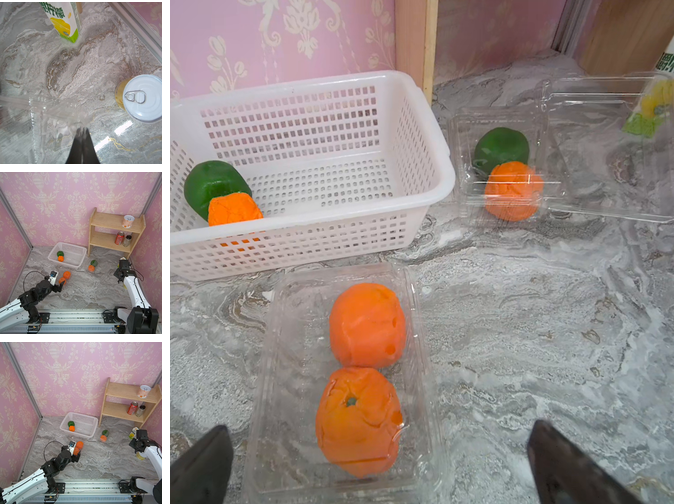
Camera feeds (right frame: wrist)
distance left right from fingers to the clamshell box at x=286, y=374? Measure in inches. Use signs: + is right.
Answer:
-3.6
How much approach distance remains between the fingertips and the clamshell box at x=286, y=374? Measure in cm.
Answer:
15.7
